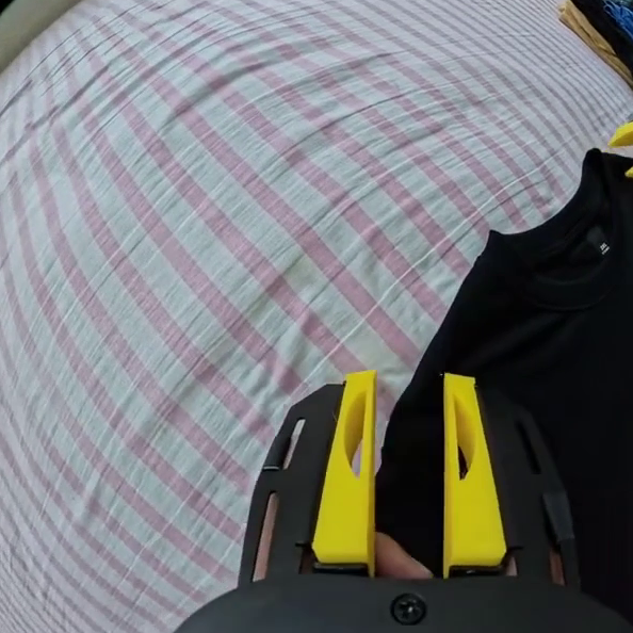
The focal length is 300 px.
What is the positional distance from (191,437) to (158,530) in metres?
0.086

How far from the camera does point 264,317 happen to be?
21.8cm

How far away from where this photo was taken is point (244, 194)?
0.231 meters

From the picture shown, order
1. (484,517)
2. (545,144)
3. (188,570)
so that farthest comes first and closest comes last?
(545,144)
(188,570)
(484,517)

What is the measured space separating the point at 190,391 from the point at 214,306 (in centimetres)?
6.2

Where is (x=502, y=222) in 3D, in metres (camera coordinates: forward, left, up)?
(0.223, -0.153, 0.089)

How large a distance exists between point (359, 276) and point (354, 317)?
30mm

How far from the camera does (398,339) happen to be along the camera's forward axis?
0.699 feet

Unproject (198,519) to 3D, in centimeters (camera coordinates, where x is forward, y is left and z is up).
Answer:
(19.0, 9.9, -14.4)

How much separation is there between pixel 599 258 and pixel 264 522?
13.67 inches

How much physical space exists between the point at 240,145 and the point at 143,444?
0.242 m

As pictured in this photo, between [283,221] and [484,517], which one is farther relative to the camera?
[283,221]

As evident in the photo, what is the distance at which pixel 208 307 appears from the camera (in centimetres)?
21.8

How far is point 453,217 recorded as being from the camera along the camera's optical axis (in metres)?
0.224

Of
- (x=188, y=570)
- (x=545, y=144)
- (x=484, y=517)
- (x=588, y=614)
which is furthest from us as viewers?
(x=545, y=144)

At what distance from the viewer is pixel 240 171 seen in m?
0.235

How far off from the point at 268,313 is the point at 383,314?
83mm

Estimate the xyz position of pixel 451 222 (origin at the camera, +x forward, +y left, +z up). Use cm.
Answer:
(22.4, -10.4, 8.0)

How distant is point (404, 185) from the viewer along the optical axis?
23.0 cm

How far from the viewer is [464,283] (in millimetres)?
215

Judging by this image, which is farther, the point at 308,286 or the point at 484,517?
the point at 308,286

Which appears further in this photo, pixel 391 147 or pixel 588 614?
pixel 391 147

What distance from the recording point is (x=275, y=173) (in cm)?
23.4
